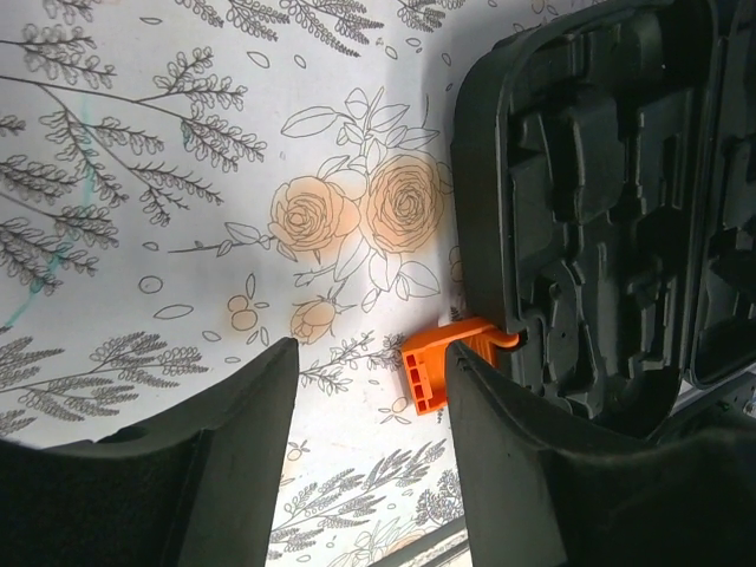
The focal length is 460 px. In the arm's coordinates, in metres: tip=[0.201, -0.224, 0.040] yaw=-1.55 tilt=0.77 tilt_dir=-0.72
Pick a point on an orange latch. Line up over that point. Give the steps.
Orange latch: pixel (423, 353)
Going straight down, the gripper lands at: (325, 316)
Gap right in the image ≈ 0.040 m
Gap up in the image ≈ -0.023 m
Image right, in the arm's axes = (cos(yaw), sin(yaw)) = (cos(-1.55), sin(-1.55)) = (0.021, -1.000)
Image up, in the arm's axes = (-sin(yaw), cos(yaw)) = (1.000, 0.021)
Move = gap right * image right + gap up * image up = 0.040 * (0.021, -1.000) + (-0.023) * (1.000, 0.021) = (-0.022, -0.040) m
Goal = tip + move = (0.201, -0.224) + (-0.022, -0.040) = (0.179, -0.264) m
Distance to move = sqrt((-0.022)^2 + (-0.040)^2) = 0.046 m
Lined up to begin with (within 0.02 m)? 0.046 >= 0.02, so no
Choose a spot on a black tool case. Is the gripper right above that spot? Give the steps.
Black tool case: pixel (558, 271)
Going straight down, the gripper lands at: (325, 316)
Gap right in the image ≈ 0.084 m
Gap up in the image ≈ 0.014 m
Image right, in the arm's axes = (cos(yaw), sin(yaw)) = (cos(-1.55), sin(-1.55)) = (0.021, -1.000)
Image up, in the arm's axes = (-sin(yaw), cos(yaw)) = (1.000, 0.021)
Move = gap right * image right + gap up * image up = 0.084 * (0.021, -1.000) + 0.014 * (1.000, 0.021) = (0.016, -0.084) m
Goal = tip + move = (0.201, -0.224) + (0.016, -0.084) = (0.217, -0.308) m
Distance to move = sqrt(0.016^2 + (-0.084)^2) = 0.086 m
Lined up (within 0.02 m)? 0.086 >= 0.02, so no
